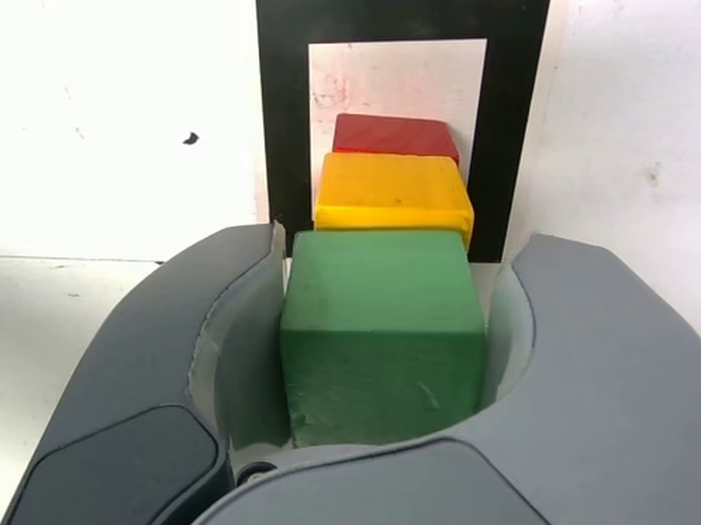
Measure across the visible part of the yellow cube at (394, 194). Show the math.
Physical size ≈ 3.9 cm
Opposite edges: (320, 185), (470, 204)
Size in pixels = √((470 - 320)² + (204 - 185)²) = 151 px
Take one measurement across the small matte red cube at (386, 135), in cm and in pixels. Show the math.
Physical size ≈ 4.0 cm
Opposite edges: (336, 130), (453, 142)
Size in pixels = √((453 - 336)² + (142 - 130)²) = 118 px
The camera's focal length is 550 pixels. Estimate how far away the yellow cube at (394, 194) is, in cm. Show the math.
Distance = focal length · physical size / size in pixels = 550 · 3.9 / 151 = 14.2 cm
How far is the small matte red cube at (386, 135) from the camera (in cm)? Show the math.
Distance = focal length · physical size / size in pixels = 550 · 4.0 / 118 = 18.6 cm
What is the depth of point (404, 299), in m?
0.113
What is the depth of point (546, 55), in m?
0.187
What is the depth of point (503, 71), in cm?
19.2
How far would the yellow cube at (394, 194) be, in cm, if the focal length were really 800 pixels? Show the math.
Distance = focal length · physical size / size in pixels = 800 · 3.9 / 151 = 20.7 cm
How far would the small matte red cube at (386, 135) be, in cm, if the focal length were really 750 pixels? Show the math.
Distance = focal length · physical size / size in pixels = 750 · 4.0 / 118 = 25.4 cm
